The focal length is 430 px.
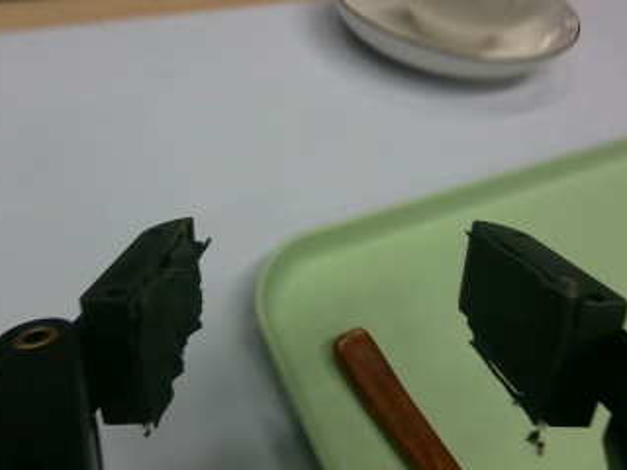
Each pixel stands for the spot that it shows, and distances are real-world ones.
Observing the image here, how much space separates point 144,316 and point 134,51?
0.28 meters

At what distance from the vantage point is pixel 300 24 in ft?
1.11

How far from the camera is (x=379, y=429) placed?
5.80 inches

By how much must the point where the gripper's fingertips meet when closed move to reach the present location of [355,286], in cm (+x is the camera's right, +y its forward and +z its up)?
(1.3, 6.9, -1.6)

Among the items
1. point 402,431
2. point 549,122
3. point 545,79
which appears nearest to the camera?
point 402,431

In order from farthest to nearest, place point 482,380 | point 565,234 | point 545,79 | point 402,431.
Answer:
point 545,79, point 565,234, point 482,380, point 402,431

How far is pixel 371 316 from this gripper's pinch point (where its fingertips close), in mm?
70

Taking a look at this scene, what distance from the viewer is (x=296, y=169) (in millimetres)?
231

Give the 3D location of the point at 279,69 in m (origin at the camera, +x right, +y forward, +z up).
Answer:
(-0.024, 0.293, 0.115)

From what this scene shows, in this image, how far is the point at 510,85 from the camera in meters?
0.32

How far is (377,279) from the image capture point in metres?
0.19

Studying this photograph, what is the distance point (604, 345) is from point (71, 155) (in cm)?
23.4

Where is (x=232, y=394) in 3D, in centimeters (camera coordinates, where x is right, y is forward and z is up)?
(-2.9, 15.1, -5.8)

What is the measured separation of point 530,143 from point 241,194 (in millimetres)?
185

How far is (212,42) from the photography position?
30.7 centimetres

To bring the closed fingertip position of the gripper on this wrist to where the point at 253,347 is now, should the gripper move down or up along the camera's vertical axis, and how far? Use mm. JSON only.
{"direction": "down", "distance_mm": 37}

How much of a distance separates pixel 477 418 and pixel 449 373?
1.7 centimetres

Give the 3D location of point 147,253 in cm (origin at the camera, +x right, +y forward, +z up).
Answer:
(-3.3, 8.3, -0.4)

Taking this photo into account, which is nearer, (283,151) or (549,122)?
(283,151)

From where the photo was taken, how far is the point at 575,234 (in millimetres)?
222

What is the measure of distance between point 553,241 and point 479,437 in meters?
0.11

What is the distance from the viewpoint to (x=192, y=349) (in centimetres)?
16.0

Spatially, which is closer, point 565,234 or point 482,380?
point 482,380

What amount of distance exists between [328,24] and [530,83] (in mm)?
161

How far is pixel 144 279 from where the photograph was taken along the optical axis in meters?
0.07

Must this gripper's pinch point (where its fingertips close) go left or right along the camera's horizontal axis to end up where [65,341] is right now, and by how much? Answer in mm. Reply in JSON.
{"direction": "left", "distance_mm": 43}
